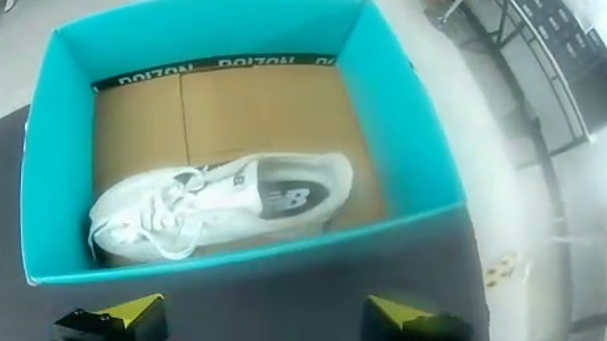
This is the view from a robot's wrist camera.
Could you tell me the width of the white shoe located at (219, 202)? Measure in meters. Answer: 0.071 m
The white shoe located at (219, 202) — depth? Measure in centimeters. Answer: 24.0 cm
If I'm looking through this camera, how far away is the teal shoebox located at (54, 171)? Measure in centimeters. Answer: 22.2 cm
